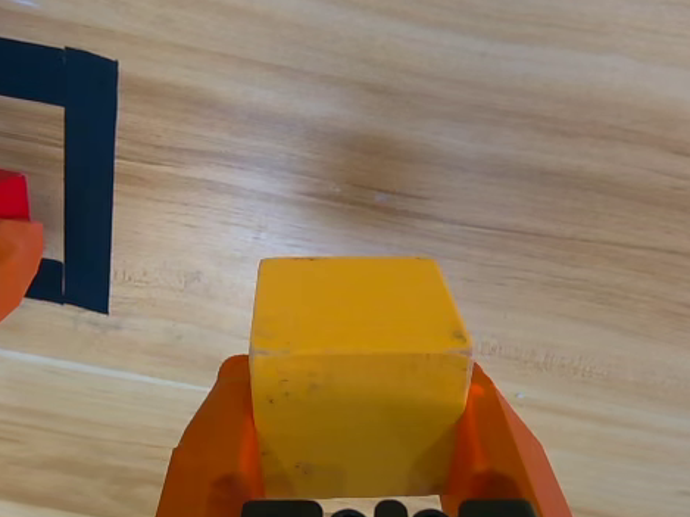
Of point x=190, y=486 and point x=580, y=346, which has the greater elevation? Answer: It's point x=190, y=486.
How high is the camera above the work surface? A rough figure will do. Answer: It's 0.23 m up.
